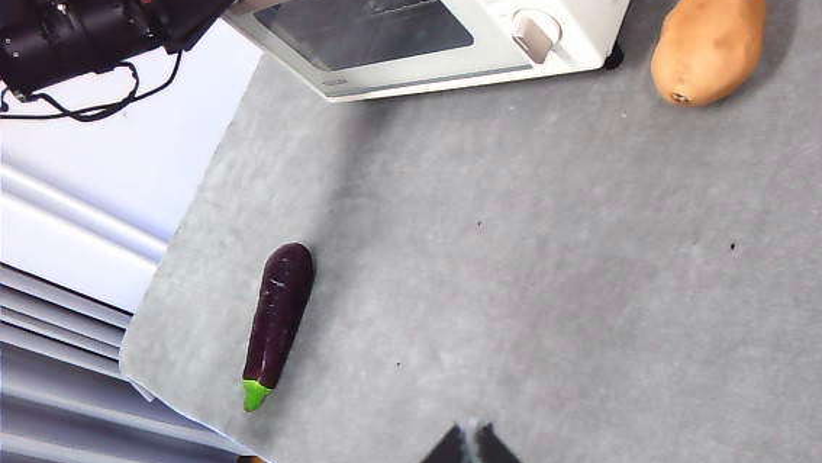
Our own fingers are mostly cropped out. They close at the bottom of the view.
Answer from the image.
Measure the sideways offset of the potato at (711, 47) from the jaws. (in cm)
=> Right: 14.9 centimetres.
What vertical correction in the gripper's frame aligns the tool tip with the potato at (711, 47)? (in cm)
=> Up: 7.9 centimetres.
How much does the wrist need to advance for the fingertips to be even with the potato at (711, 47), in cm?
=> 32.9 centimetres.
